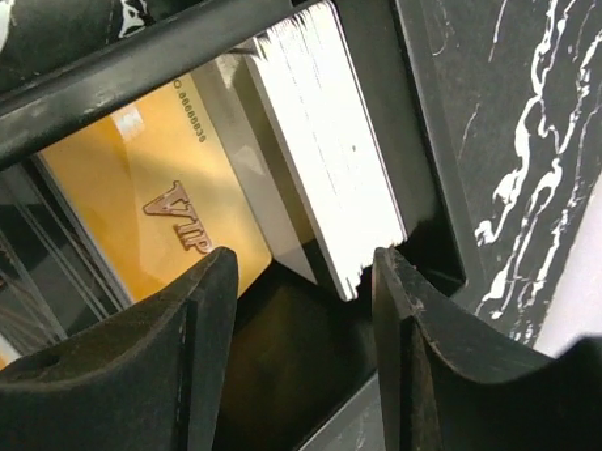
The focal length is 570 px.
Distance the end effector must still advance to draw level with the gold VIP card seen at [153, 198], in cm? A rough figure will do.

Something like 3 centimeters.

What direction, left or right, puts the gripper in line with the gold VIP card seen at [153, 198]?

left

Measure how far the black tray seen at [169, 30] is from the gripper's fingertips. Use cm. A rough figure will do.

About 7 centimeters straight-line.

